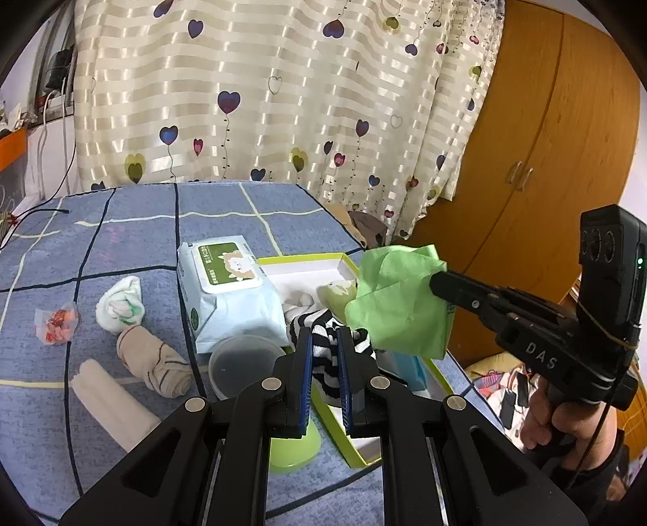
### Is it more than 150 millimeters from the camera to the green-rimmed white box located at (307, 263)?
yes

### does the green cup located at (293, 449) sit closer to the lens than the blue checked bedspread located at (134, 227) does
yes

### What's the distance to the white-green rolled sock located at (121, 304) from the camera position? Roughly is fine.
19 centimeters

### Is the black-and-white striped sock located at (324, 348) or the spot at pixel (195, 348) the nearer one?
the black-and-white striped sock located at (324, 348)

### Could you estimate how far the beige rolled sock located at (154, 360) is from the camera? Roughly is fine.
17 centimeters

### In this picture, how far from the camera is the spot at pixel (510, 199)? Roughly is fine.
72 centimeters

